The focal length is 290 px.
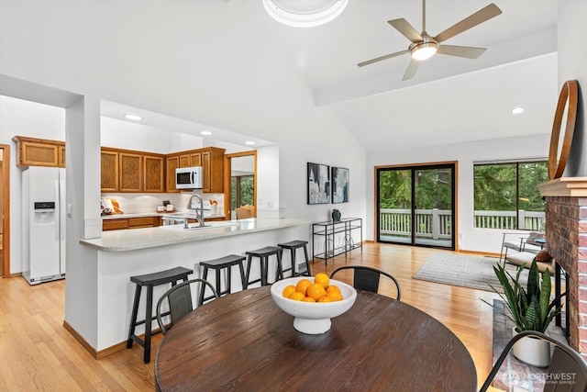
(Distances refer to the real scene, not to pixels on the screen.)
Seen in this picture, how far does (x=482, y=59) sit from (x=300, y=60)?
8.33ft

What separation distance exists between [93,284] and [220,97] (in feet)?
8.01

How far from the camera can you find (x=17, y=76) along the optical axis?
6.97ft

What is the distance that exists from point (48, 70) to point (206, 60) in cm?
159

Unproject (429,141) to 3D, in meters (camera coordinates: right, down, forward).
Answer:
(2.94, -1.17, 6.29)

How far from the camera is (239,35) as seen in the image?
3.76 meters

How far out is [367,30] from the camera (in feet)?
12.8

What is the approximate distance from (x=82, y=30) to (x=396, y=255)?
5752 millimetres

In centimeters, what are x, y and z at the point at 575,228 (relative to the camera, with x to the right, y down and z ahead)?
(153, 17, 158)

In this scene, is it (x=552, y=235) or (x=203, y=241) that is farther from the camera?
(x=203, y=241)

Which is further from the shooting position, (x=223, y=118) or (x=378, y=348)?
(x=223, y=118)

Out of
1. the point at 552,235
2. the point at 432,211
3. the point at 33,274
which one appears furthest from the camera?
the point at 432,211

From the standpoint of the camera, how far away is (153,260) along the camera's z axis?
8.76ft

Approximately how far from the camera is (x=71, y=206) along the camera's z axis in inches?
105

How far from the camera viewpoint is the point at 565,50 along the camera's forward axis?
7.27 ft

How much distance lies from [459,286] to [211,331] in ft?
12.5

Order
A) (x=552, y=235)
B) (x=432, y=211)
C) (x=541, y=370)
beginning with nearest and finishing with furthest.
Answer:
1. (x=541, y=370)
2. (x=552, y=235)
3. (x=432, y=211)

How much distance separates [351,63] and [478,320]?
3.81 meters

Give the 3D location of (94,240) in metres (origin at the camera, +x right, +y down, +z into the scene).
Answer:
(-1.67, 0.38, 2.46)

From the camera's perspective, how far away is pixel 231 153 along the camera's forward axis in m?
5.84

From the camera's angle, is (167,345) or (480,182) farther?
(480,182)

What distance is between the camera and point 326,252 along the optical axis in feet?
18.0

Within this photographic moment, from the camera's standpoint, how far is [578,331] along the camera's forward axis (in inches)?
61.3
